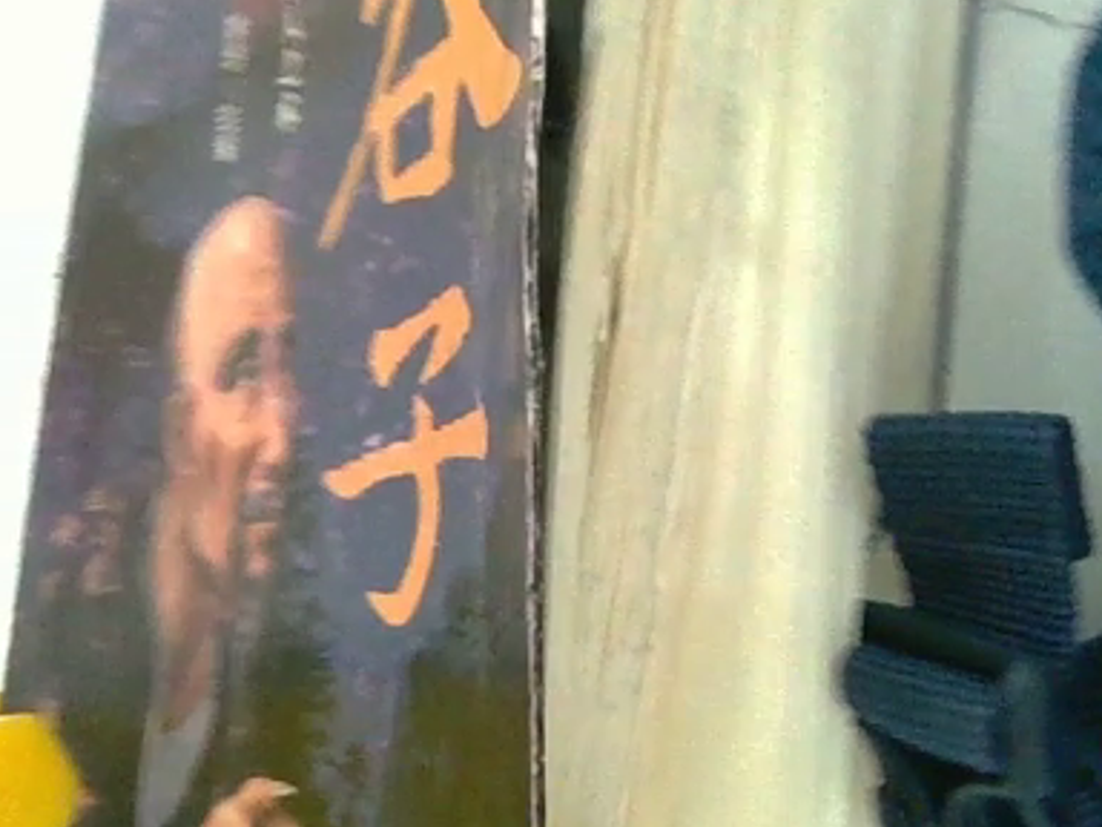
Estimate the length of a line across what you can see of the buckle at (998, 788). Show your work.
Real size ≈ 2.1 cm
Edge pixels: (878, 797), (1070, 784)
Apparent size = √((1070 - 878)² + (797 - 784)²) = 192 px
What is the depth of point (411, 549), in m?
0.138
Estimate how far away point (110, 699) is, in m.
0.168
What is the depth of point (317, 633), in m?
0.146
